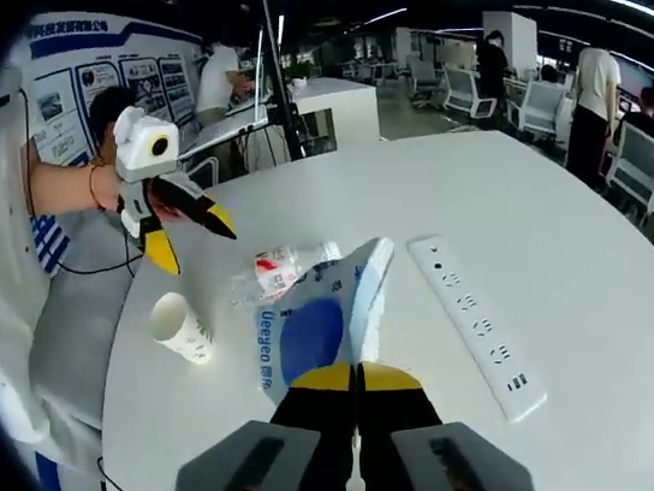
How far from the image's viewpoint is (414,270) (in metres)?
0.347

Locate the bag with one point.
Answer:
(311, 335)

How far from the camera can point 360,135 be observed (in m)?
2.026

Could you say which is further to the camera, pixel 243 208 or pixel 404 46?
pixel 404 46

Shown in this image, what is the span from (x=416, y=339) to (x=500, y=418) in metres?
0.141

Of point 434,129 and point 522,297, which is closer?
point 522,297

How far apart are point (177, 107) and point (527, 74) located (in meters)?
6.472

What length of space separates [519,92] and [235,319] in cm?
358.3

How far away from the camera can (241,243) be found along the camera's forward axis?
1.540 feet

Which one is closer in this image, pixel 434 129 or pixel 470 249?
pixel 470 249

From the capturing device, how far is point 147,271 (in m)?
0.468

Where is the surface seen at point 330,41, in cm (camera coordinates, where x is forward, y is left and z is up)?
(393.7, 6.0, 414.2)

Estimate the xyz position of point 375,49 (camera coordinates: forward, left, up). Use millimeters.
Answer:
(4050, -894, 4071)

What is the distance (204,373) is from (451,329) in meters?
0.321

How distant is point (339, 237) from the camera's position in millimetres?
428

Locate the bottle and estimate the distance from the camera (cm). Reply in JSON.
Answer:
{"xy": [283, 268], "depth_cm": 32.8}

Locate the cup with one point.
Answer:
(180,325)

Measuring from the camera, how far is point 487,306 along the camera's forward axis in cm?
27.4

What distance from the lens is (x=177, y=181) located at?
27.5 centimetres

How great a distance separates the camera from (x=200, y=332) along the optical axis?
0.273m

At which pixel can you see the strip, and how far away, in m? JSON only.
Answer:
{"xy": [475, 329], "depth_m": 0.256}
